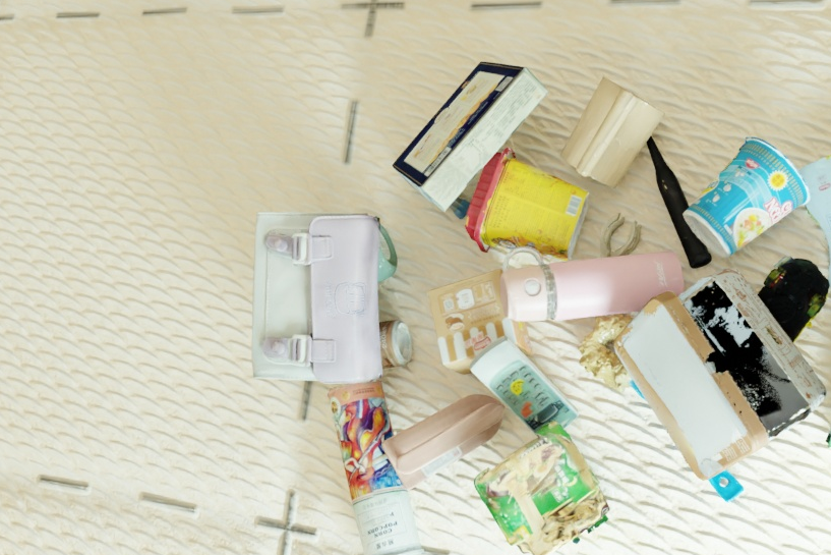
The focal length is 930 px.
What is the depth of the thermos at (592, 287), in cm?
105.0
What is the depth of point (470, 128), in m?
1.101
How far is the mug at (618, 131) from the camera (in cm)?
107.5
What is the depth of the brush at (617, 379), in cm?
104.9
